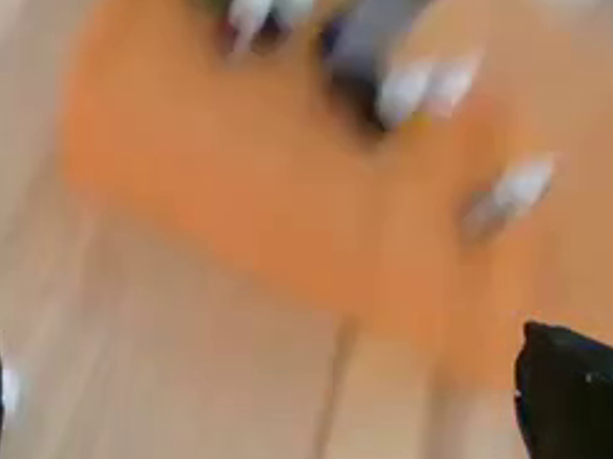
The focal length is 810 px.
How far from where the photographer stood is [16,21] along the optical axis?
1.095 ft

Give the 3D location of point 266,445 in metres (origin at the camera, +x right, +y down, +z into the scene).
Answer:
(-0.016, 0.083, 0.311)

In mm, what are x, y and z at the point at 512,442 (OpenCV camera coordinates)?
(88, 94, 373)

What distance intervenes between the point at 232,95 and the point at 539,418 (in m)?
0.292

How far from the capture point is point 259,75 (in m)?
0.391

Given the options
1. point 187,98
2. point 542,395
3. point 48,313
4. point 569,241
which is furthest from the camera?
point 569,241

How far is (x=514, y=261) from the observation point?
0.422m

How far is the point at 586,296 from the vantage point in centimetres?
43.8

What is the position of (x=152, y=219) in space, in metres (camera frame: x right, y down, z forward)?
(-0.064, -0.004, 0.327)

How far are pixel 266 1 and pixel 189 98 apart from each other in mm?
58

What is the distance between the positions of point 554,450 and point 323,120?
12.13 inches

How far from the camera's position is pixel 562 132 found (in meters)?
0.486

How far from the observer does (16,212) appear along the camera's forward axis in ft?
0.977

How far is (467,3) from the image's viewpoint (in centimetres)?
49.7

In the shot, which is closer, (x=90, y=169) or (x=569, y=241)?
(x=90, y=169)

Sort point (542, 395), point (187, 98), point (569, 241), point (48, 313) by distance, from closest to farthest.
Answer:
point (542, 395), point (48, 313), point (187, 98), point (569, 241)

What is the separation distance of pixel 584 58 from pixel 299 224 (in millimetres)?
264

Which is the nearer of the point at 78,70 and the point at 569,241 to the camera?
the point at 78,70

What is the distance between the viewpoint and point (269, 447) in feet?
1.023

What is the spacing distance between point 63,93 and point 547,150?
275 millimetres

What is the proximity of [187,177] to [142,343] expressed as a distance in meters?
0.079

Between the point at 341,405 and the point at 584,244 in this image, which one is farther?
the point at 584,244

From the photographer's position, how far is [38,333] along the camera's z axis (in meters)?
0.282
